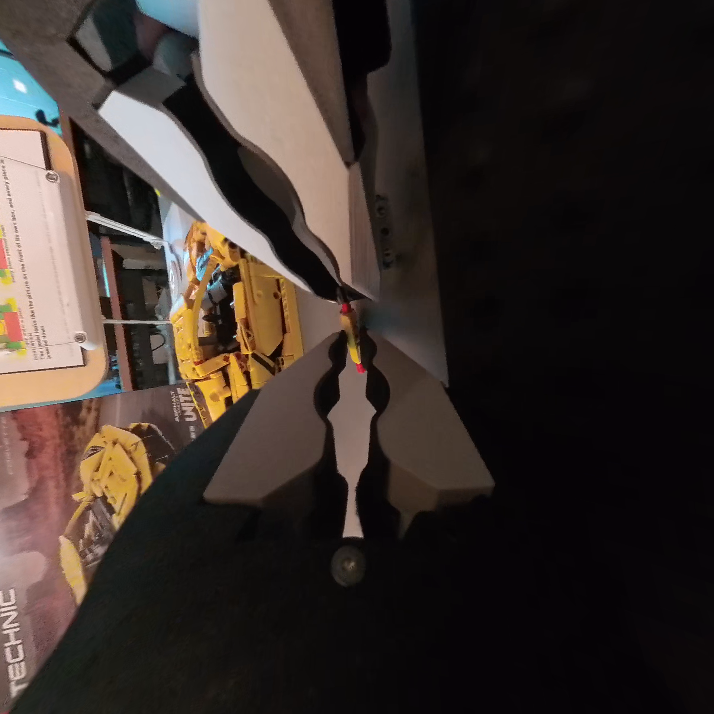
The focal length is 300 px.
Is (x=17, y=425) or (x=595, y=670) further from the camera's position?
(x=17, y=425)

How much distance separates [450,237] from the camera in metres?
0.100

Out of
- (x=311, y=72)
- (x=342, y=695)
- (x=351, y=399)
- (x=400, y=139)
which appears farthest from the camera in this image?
(x=351, y=399)

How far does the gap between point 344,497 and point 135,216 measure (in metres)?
2.699

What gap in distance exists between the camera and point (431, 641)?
0.042 meters

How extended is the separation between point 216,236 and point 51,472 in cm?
42.1

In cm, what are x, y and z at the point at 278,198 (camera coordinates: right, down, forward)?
(-3.2, -6.6, 12.3)

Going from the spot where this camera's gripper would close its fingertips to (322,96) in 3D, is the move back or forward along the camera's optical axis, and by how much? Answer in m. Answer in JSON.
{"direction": "back", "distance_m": 0.084}

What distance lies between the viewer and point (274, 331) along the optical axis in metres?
0.212

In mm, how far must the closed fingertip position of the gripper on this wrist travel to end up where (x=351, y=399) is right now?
51

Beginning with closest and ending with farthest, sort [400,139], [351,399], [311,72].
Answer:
[311,72] < [400,139] < [351,399]

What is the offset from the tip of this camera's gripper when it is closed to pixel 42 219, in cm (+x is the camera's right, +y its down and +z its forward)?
(-38.1, -15.2, 21.0)

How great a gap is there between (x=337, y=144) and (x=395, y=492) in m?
0.088

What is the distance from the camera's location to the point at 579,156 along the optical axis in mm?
67

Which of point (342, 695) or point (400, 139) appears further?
point (400, 139)

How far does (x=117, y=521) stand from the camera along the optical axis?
412 mm

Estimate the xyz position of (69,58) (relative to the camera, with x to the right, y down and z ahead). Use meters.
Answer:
(-0.074, -0.077, 0.077)

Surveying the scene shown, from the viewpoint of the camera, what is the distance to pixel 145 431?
44.7 cm

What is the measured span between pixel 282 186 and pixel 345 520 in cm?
19.7

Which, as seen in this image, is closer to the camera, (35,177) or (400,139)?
(400,139)

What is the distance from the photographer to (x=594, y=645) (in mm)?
42

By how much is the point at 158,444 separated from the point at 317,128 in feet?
1.684

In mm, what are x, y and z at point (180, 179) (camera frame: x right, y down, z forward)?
(-59, -60, 100)

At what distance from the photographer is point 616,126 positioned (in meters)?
0.061

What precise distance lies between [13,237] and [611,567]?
58.4cm

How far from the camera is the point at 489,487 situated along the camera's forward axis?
0.066 metres

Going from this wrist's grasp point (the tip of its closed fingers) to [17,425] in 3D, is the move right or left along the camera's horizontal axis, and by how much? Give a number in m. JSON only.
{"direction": "left", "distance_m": 0.426}
